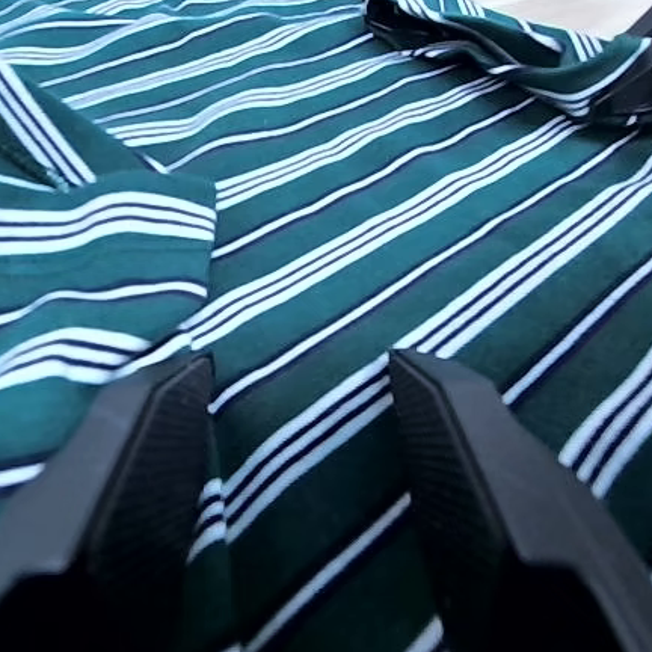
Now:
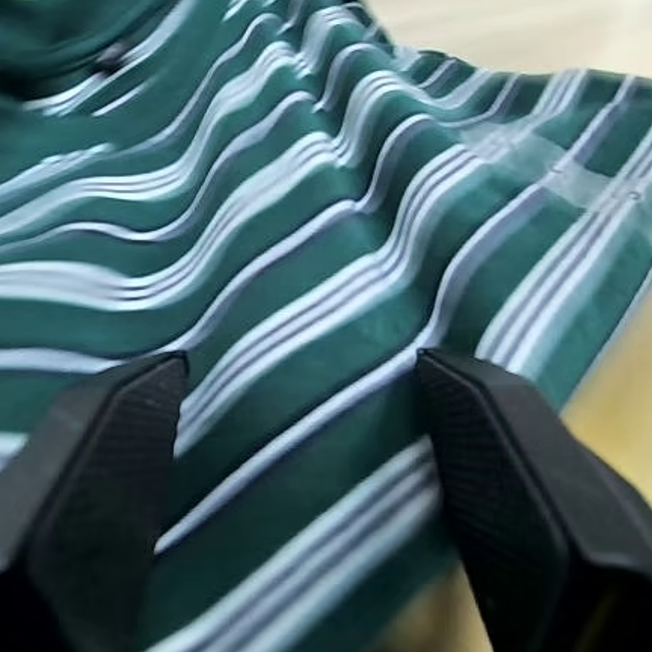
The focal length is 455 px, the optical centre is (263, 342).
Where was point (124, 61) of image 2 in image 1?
out of view
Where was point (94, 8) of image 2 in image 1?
out of view
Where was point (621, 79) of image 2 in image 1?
out of view
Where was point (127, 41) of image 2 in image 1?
out of view
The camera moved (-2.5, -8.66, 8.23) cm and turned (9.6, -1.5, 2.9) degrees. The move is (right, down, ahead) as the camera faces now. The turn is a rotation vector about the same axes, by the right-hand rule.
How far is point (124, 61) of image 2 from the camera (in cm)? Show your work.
In image 1: out of view, so can't triangulate
Depth ≈ 18.5 cm
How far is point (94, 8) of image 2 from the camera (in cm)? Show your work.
In image 1: out of view, so can't triangulate
Depth ≈ 18.6 cm
